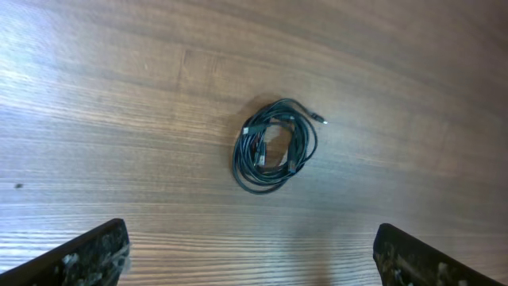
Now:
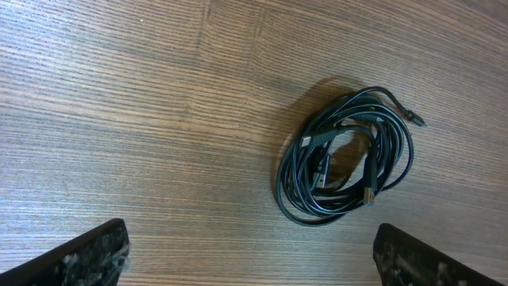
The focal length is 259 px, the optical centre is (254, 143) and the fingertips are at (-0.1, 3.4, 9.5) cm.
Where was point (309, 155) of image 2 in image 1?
[249, 141]
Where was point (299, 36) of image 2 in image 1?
[239, 72]
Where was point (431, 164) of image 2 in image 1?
[337, 148]
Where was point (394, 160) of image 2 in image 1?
[305, 143]
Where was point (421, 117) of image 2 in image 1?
[322, 117]
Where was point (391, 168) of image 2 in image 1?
[304, 148]
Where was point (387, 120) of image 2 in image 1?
[297, 118]
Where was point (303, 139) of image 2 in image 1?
[244, 129]
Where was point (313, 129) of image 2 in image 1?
[250, 124]
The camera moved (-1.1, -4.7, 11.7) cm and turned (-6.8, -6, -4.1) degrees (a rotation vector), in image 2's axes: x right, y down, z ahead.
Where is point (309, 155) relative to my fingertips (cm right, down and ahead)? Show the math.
In image 1: (249, 141)
Lens distortion: small
Corrected for the turn = (249, 141) rotated by (6.8, 6, 4.1) degrees = (278, 111)
Shift in y = 111 - 155 = -44 px
Pixels from centre = 111 - 143 = -32 px
Depth = (focal length × move down - pixels from centre × move ahead) / shift = (259 × (-4.7) - (-32) × 11.7) / (-44) = (-1217.3 - (-374.4)) / (-44) = -842.9 / (-44) = 19.2 cm
Right of the camera = (x - centre x) × depth / focal length = (309 - 254) × 19.2 / 259 = 4.1 cm
Down from the camera = (y - centre y) × depth / focal length = (155 - 143) × 19.2 / 259 = 0.9 cm
From the fingertips = (right, down, depth) - fingertips = (4.1, 0.9, 19.2) - (-0.1, 3.4, 9.5) = (4.2, -2.5, 9.7) cm
Between the fingers? no
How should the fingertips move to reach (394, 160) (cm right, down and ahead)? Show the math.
In image 1: (305, 143)
Lens distortion: small
Corrected for the turn = (305, 143) rotated by (6.8, 6, 4.1) degrees = (335, 116)
Shift in x = 335 - 394 = -59 px
Pixels from centre = 335 - 254 = 81 px
Depth = (focal length × move right - pixels from centre × move ahead) / shift = (259 × (-1.1) - 81 × 11.7) / (-59) = (-284.9 - 947.7) / (-59) = -1232.6 / (-59) = 20.9 cm
Right of the camera = (x - centre x) × depth / focal length = (394 - 254) × 20.9 / 259 = 11.3 cm
Down from the camera = (y - centre y) × depth / focal length = (160 - 143) × 20.9 / 259 = 1.4 cm
From the fingertips = (right, down, depth) - fingertips = (11.3, 1.4, 20.9) - (-0.1, 3.4, 9.5) = (11.4, -2.0, 11.4) cm
Between the fingers? no
